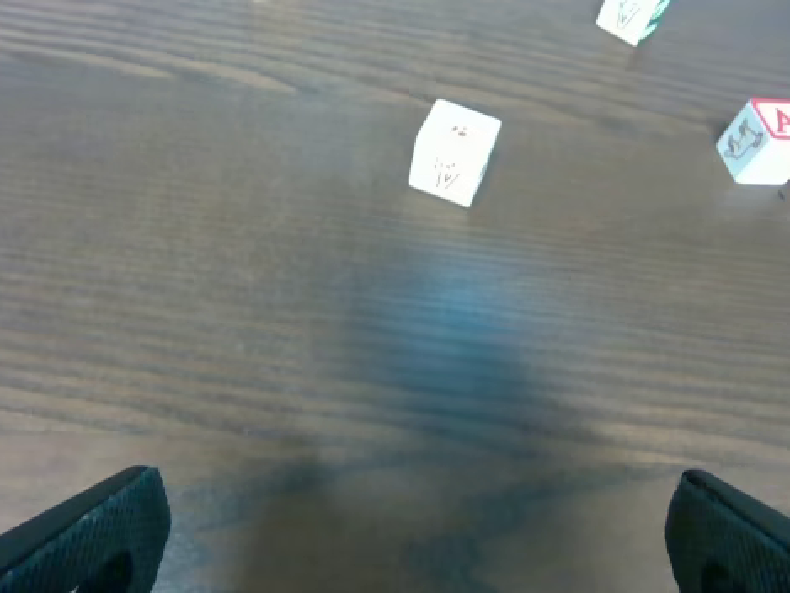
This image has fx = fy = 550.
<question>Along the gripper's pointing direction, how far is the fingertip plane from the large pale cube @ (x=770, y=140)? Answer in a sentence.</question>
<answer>Ignoring sideways offset, the large pale cube @ (x=770, y=140) is ahead of the fingertips along the tool axis by 20.2 centimeters.</answer>
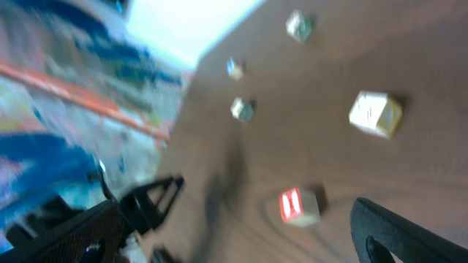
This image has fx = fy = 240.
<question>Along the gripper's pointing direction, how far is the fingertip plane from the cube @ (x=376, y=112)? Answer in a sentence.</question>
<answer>Ignoring sideways offset, the cube @ (x=376, y=112) is ahead of the fingertips along the tool axis by 13.4 centimeters.</answer>
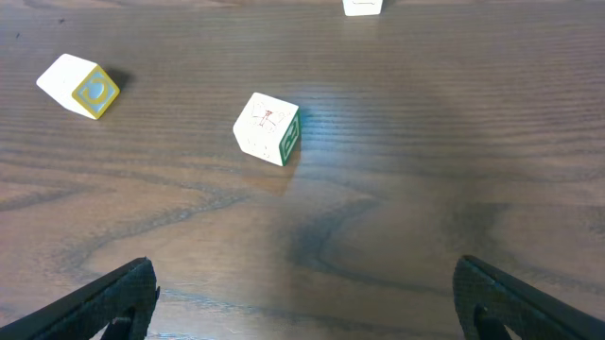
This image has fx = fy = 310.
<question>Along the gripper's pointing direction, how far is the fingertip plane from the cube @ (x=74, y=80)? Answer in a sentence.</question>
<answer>Ignoring sideways offset, the cube @ (x=74, y=80) is ahead of the fingertips along the tool axis by 13.8 centimeters.</answer>
